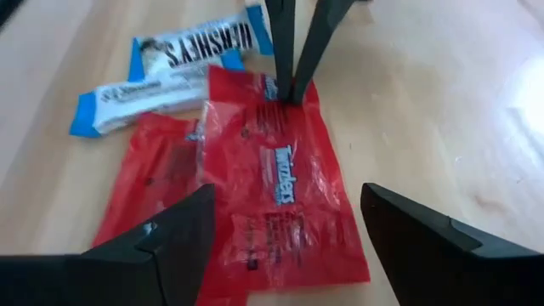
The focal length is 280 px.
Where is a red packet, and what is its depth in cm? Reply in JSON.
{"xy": [287, 246], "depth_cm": 10.5}
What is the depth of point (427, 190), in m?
0.12
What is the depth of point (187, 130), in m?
0.13
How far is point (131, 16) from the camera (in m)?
0.21
